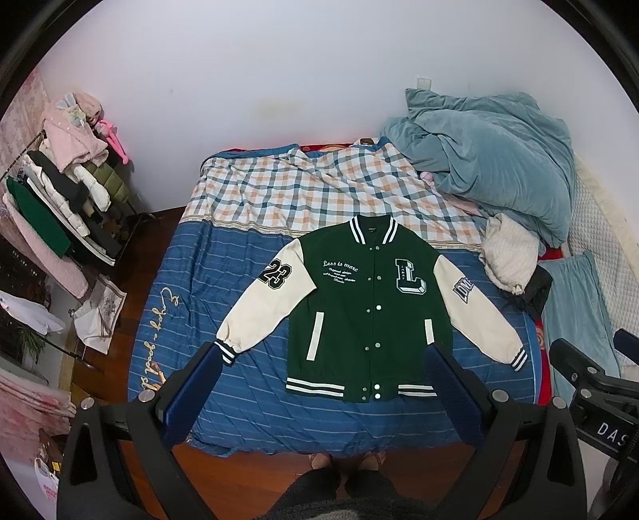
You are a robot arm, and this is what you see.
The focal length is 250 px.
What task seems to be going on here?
Probably folding clothes on a bed
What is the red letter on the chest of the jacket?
The chest letter is white, an L
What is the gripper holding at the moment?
Nothing; its jaws look empty
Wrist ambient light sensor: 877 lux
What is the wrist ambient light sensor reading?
877 lux
At what distance from the camera does the spot at (x=128, y=336) appear?
1.128 m.
Distance, the checked sheet at (x=304, y=192) to the blue striped bedspread at (x=192, y=320)?
0.688 m.
What's the camera depth reading for the checked sheet at (x=304, y=192)?
1.029 m.
